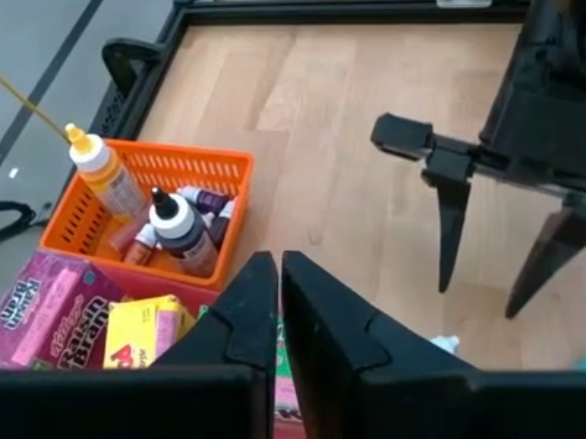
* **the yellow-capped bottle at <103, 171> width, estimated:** 31 mm
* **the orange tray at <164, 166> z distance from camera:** 409 mm
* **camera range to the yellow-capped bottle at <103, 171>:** 365 mm
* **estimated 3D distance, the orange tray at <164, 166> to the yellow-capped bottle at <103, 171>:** 61 mm
